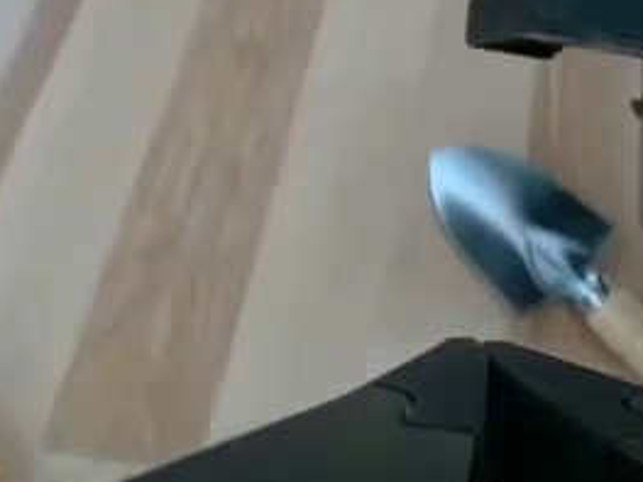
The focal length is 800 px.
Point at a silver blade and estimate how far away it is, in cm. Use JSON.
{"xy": [529, 236], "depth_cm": 27.6}
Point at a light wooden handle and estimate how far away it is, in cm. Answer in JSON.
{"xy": [627, 324], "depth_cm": 27.0}
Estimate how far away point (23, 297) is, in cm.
24.9
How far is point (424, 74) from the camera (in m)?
0.308
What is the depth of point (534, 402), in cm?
7.2
